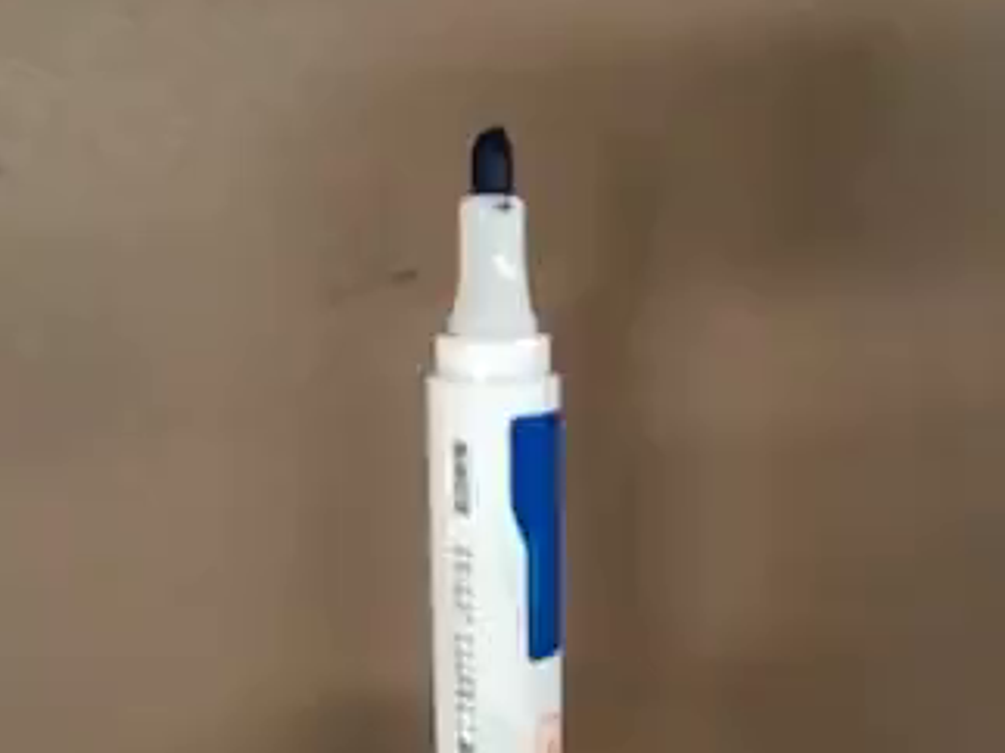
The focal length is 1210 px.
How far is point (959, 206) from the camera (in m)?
0.159
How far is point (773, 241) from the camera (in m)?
0.160
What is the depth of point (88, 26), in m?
0.151
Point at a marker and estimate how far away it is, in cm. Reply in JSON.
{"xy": [493, 384], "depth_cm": 12.4}
